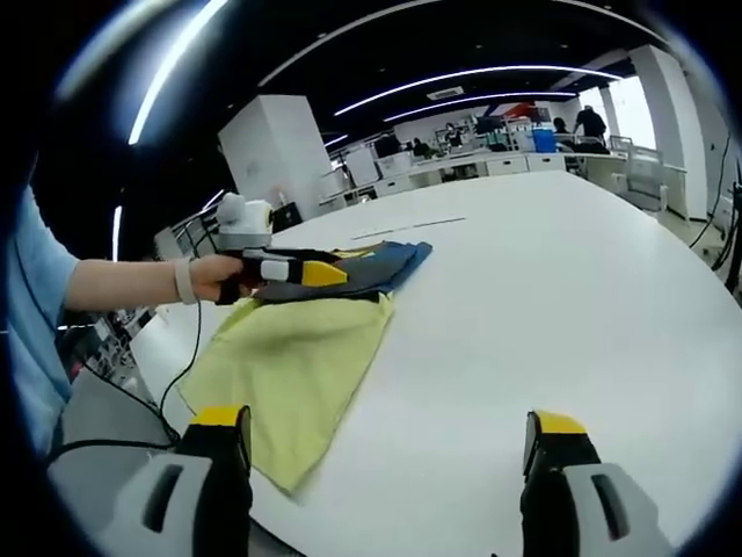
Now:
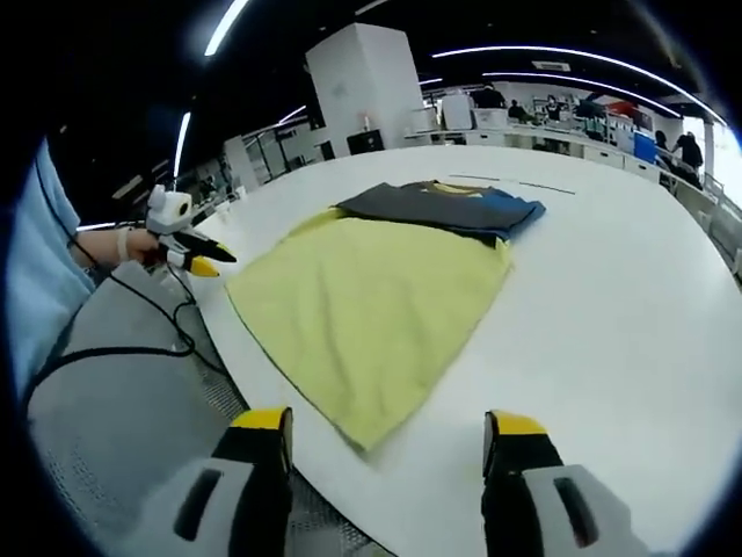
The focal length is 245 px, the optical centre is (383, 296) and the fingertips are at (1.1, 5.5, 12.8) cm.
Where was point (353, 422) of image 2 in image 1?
[277, 472]
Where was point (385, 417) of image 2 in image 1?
[298, 463]
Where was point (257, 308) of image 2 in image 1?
[202, 398]
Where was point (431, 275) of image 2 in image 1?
[325, 343]
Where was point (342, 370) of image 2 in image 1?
[265, 433]
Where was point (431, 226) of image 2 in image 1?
[327, 297]
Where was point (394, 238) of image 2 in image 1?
[298, 315]
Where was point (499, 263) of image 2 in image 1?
[381, 316]
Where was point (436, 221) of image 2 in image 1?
[330, 291]
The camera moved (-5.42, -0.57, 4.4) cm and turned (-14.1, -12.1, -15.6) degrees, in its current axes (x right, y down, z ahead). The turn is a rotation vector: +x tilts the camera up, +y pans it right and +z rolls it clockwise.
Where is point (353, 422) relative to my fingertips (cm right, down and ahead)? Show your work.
Match in image 1: (277, 472)
Lens distortion: too large to triangulate
Depth by eye ≈ 13.3 cm
Right of the camera ≈ -1.9 cm
Down from the camera ≈ 7.6 cm
Offset = (right, down, depth) − fingertips = (-1.9, 7.6, 13.3) − (1.1, 5.5, 12.8) = (-3.0, 2.1, 0.5) cm
Would closing now pinch that exact spot? no
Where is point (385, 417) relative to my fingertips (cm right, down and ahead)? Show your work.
Match in image 1: (298, 463)
Lens distortion: too large to triangulate
Depth by eye ≈ 13.0 cm
Right of the camera ≈ 0.1 cm
Down from the camera ≈ 7.0 cm
Offset = (right, down, depth) − fingertips = (0.1, 7.0, 13.0) − (1.1, 5.5, 12.8) = (-1.0, 1.5, 0.2) cm
Would closing now pinch that exact spot? maybe
